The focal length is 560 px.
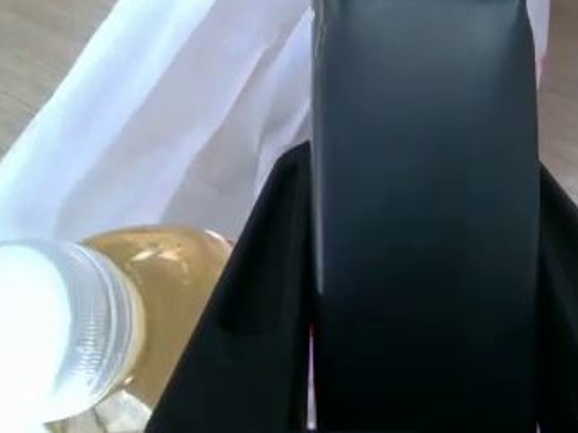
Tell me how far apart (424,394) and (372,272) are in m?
0.021

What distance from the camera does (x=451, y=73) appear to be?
0.077m

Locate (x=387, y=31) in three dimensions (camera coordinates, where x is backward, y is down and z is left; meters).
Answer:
(-0.077, -0.026, -0.014)

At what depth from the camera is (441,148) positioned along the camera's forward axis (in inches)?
3.11

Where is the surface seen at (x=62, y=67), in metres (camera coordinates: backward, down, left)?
(-0.396, -0.102, 0.153)

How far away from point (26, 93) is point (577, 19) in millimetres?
353

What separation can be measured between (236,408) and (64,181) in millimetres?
206

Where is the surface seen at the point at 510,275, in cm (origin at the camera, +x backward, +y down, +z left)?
(-8.1, 0.9, -3.3)

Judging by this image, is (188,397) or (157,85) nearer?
(188,397)

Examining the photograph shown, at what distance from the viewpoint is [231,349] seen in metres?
0.081

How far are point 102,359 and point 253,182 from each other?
18.2 cm

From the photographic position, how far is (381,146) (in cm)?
8.0

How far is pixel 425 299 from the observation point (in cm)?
8.3

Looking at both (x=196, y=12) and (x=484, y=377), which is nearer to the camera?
(x=484, y=377)

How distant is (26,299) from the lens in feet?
0.398

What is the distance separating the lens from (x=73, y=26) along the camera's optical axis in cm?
40.3

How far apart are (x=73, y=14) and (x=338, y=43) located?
0.382 metres

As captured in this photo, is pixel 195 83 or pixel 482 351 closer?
pixel 482 351

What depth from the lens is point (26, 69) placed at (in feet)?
1.336

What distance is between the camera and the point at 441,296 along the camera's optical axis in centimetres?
8.2
